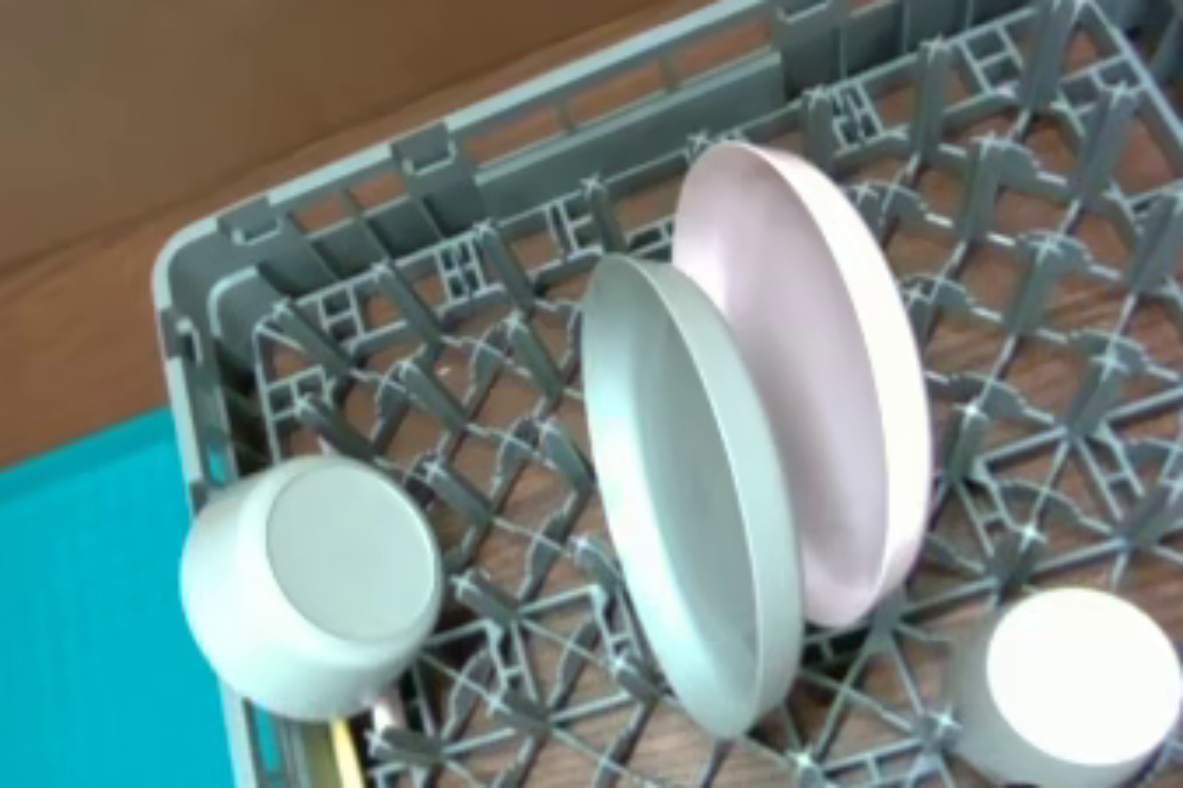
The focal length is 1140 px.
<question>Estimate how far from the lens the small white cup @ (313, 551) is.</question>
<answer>about 47.6cm</answer>
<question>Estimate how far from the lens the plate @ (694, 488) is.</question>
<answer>about 44.9cm</answer>
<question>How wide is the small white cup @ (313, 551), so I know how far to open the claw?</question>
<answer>about 11.2cm</answer>
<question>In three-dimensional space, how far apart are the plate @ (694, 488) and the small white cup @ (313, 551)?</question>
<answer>about 15.8cm</answer>
